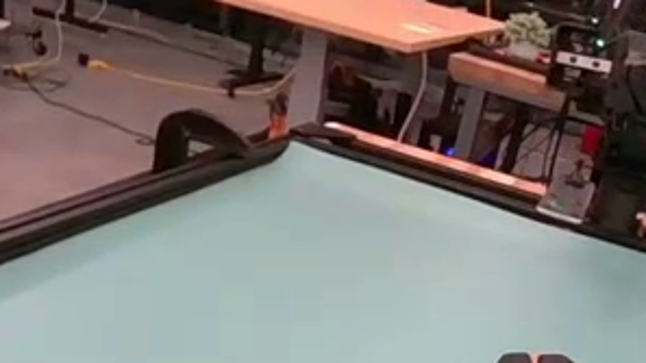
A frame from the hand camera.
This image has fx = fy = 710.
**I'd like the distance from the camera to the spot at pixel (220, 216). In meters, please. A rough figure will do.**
Roughly 0.66 m.

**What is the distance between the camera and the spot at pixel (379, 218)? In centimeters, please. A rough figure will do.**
Roughly 71 cm.

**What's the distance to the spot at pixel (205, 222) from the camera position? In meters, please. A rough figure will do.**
Roughly 0.64 m.

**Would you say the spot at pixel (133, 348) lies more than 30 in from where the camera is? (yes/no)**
No.

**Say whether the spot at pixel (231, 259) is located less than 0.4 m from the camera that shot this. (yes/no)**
No.

